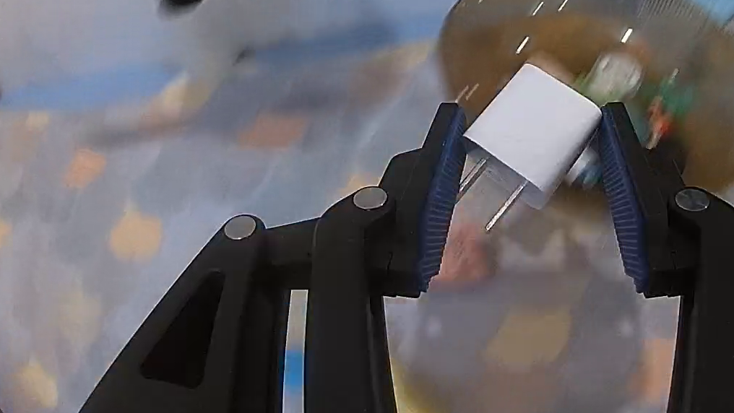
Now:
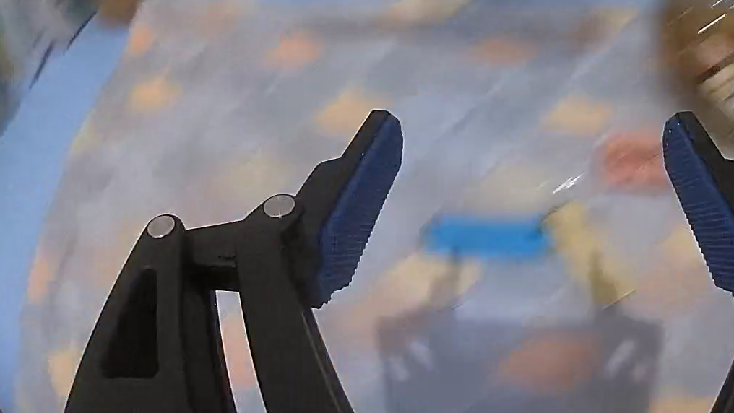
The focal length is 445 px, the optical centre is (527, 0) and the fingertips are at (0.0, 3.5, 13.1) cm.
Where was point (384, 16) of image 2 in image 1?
[148, 115]
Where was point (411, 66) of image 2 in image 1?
[180, 170]
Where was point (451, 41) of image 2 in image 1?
[214, 133]
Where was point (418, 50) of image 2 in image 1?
[185, 149]
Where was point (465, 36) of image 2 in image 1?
[227, 123]
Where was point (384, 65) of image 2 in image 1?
[157, 172]
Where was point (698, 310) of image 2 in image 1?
out of view
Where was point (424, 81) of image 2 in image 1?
[193, 186]
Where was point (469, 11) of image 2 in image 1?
[225, 93]
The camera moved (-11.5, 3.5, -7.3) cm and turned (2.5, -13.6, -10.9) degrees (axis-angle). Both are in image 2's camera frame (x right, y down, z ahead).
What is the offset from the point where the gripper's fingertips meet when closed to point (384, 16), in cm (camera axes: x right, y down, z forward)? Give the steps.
Same point in image 1: (148, 115)
Lens distortion: too large to triangulate
Depth by eye ≈ 36.8 cm
Right of the camera ≈ -12.3 cm
Down from the camera ≈ 1.4 cm
From the fingertips = (right, down, depth) - fingertips = (-12.3, 1.4, 36.8) - (0.0, 3.5, 13.1) = (-12.3, -2.1, 23.7) cm
If I closed now, would that point be between the fingertips? no
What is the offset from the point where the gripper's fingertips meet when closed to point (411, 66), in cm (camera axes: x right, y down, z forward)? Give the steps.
Same point in image 1: (180, 170)
Lens distortion: too large to triangulate
Depth by eye ≈ 35.0 cm
Right of the camera ≈ -9.4 cm
Down from the camera ≈ 5.4 cm
From the fingertips = (right, down, depth) - fingertips = (-9.4, 5.4, 35.0) - (0.0, 3.5, 13.1) = (-9.4, 1.9, 21.9) cm
If I closed now, would that point be between the fingertips? no
